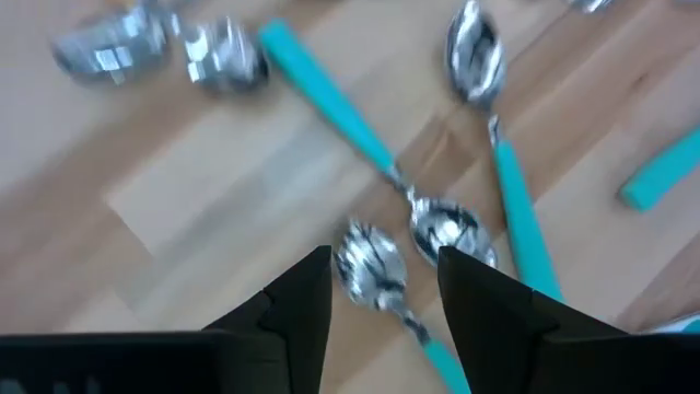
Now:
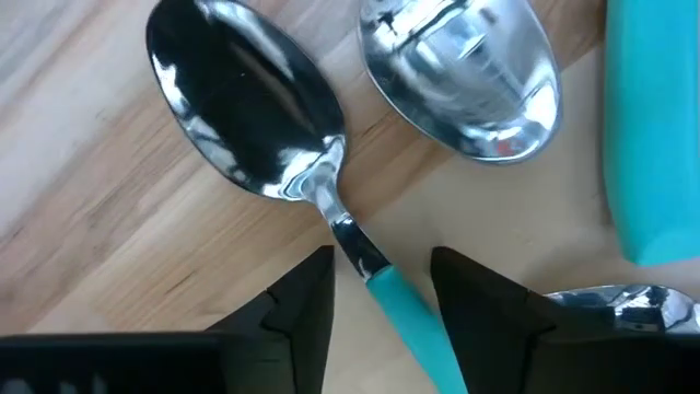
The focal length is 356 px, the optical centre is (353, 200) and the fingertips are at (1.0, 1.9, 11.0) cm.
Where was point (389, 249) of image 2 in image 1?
[434, 329]
